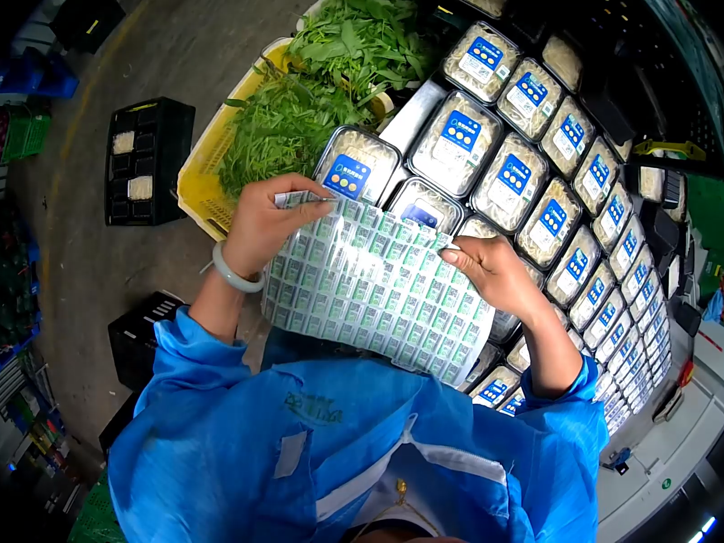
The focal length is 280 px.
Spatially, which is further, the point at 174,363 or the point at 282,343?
the point at 282,343

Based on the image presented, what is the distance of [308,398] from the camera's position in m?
0.245

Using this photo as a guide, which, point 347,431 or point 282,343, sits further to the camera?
point 282,343

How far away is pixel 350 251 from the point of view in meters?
0.299

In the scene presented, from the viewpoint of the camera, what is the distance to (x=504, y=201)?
44.7 cm

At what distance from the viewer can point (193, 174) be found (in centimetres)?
67.7

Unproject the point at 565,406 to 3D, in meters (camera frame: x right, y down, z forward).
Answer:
(0.255, 0.169, 0.247)

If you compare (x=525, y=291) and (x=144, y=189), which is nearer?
(x=525, y=291)

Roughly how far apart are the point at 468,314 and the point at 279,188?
0.242m

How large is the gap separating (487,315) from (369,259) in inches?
5.85

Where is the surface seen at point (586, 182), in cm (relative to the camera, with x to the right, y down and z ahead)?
(47.3, -18.9, 42.2)

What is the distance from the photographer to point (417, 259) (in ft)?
0.994

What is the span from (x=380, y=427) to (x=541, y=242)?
47.9 cm

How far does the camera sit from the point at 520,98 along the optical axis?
0.379 meters

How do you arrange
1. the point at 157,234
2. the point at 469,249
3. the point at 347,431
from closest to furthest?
the point at 347,431 → the point at 469,249 → the point at 157,234

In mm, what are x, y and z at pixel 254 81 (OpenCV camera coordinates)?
(-299, -528, 594)

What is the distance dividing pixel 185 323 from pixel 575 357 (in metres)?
0.492

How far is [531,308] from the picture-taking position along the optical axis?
0.850 feet

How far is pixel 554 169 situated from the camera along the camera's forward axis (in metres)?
0.426

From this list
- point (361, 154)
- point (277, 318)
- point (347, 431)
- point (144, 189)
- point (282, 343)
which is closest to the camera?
point (347, 431)

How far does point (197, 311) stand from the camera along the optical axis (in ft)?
0.902

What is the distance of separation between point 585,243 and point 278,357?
72.9 cm

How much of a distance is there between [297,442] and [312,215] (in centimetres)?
20.8
